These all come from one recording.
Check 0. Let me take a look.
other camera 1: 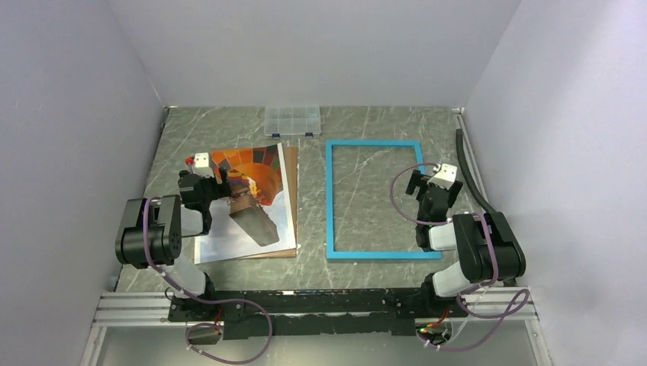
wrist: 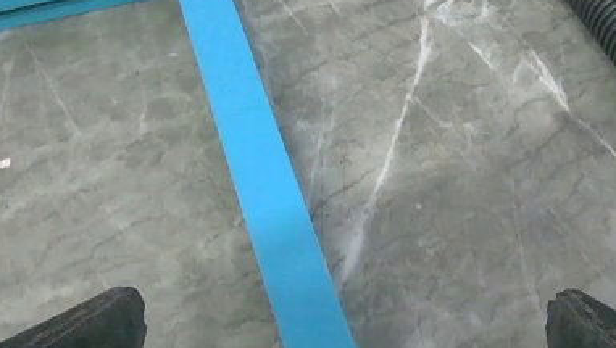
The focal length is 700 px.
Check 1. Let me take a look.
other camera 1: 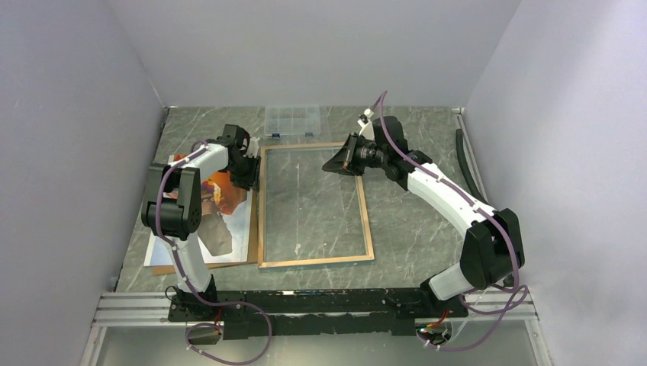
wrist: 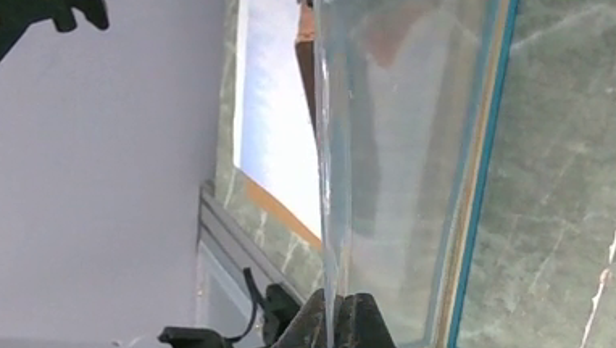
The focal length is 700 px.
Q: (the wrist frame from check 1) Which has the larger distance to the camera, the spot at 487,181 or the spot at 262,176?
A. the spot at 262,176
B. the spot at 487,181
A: A
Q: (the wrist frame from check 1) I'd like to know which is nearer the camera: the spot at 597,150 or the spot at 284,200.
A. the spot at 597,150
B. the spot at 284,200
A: A
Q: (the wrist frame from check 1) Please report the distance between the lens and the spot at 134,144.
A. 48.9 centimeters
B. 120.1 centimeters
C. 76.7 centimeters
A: C
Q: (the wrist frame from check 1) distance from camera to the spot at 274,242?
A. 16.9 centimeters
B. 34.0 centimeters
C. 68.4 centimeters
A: C
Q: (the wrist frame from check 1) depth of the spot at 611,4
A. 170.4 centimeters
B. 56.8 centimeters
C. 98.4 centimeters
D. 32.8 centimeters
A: D
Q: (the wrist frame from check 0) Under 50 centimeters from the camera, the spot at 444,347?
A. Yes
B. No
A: A
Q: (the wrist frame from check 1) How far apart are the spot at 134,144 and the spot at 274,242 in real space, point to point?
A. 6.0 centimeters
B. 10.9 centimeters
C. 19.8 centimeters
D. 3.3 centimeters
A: C
